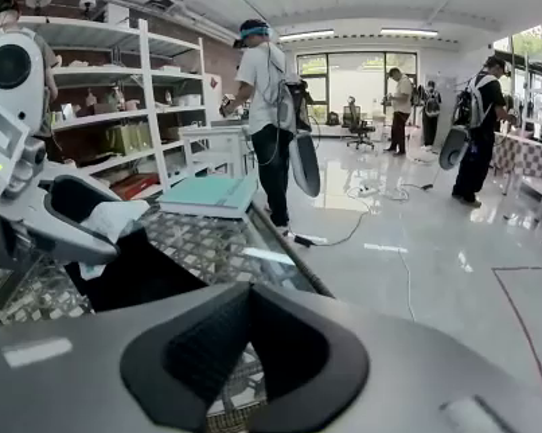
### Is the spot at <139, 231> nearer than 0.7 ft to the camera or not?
no

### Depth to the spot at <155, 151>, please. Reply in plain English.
I'd estimate 6.3 ft.

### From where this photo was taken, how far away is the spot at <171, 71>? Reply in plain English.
Somewhere near 6.0 ft.

